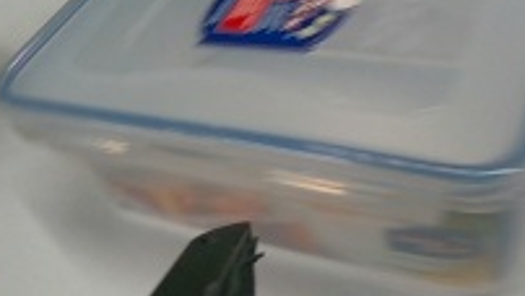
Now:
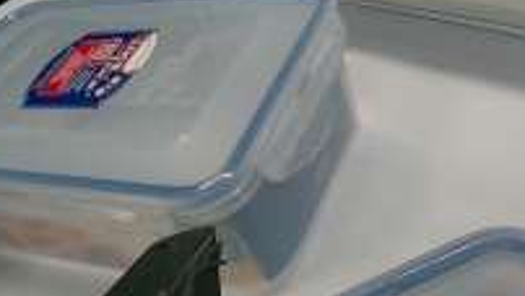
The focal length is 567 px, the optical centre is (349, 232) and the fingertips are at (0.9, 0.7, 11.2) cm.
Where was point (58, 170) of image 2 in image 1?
[261, 128]
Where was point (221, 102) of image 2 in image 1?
[481, 62]
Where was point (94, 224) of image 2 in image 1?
[300, 199]
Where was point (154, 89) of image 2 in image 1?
[381, 37]
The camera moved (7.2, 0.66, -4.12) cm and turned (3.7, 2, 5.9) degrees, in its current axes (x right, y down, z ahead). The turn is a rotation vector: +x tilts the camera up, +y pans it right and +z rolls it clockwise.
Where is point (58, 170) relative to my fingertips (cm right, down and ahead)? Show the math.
Match in image 1: (261, 128)
Lens distortion: small
With the camera's turn undone = (261, 128) rotated by (-3.7, -2, -5.9) degrees = (233, 175)
Parallax in x = 233 - 58 = 175 px
Pixels from centre = 233 - 349 = -116 px
Depth = (focal length · move right - pixels from centre · move ahead) / parallax = (567 · 7.2 - (-116) · (-4.12)) / 175 = (4082.4 - 477.92) / 175 = 3604.48 / 175 = 20.6 cm
Right of the camera = (x - centre x) · depth / focal length = (58 - 349) · 20.6 / 567 = -10.6 cm
Down from the camera = (y - centre y) · depth / focal length = (170 - 232) · 20.6 / 567 = -2.3 cm
From the fingertips = (right, down, depth) - fingertips = (-10.6, -2.3, 20.6) - (0.9, 0.7, 11.2) = (-11.5, -3.0, 9.4) cm
Is that point where the fingertips would close? no
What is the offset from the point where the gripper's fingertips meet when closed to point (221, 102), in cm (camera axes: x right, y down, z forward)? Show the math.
Match in image 1: (481, 62)
Lens distortion: small
With the camera's turn undone = (481, 62) rotated by (-3.7, -2, -5.9) degrees = (442, 91)
Parallax in x = 442 - 221 = 221 px
Pixels from centre = 442 - 349 = 93 px
Depth = (focal length · move right - pixels from centre · move ahead) / parallax = (567 · 7.2 - 93 · (-4.12)) / 221 = (4082.4 - (-383.16)) / 221 = 4465.56 / 221 = 20.2 cm
Right of the camera = (x - centre x) · depth / focal length = (221 - 349) · 20.2 / 567 = -4.6 cm
Down from the camera = (y - centre y) · depth / focal length = (102 - 232) · 20.2 / 567 = -4.6 cm
From the fingertips = (right, down, depth) - fingertips = (-4.6, -4.6, 20.2) - (0.9, 0.7, 11.2) = (-5.5, -5.3, 9.0) cm
Is that point where the fingertips would close? no
